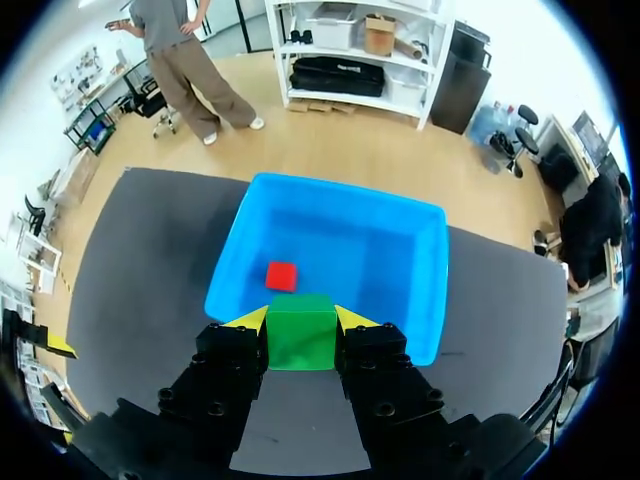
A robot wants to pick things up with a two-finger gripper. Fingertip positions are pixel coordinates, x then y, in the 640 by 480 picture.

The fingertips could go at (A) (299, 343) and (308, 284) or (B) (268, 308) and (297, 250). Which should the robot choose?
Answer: B

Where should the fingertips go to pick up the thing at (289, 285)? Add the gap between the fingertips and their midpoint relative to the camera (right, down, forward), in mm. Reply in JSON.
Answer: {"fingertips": [[262, 277], [306, 281]], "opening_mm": 53, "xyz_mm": [-29, 56, 246]}

